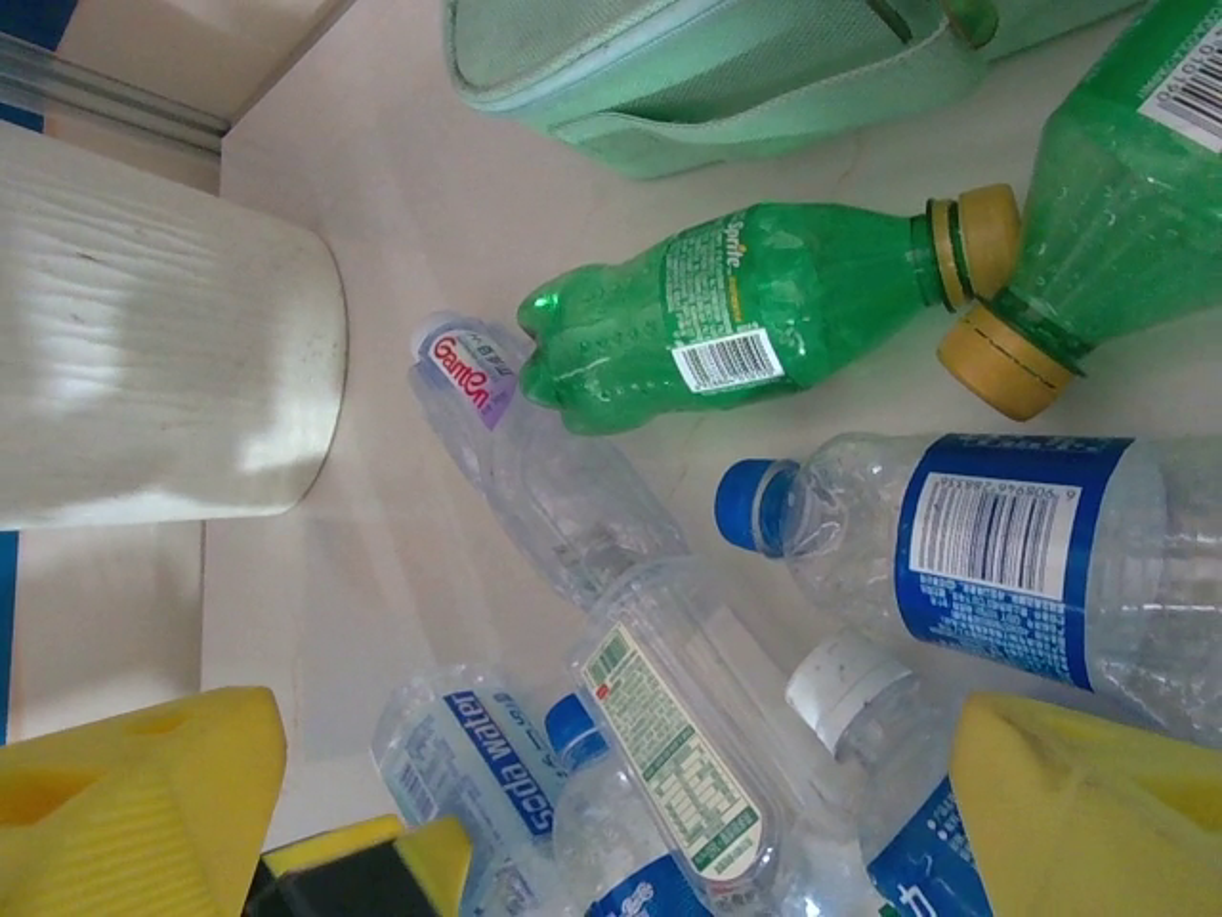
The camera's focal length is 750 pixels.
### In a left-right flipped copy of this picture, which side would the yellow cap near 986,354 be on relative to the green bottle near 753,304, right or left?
Left

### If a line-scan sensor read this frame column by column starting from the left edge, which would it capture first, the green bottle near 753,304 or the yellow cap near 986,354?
The green bottle

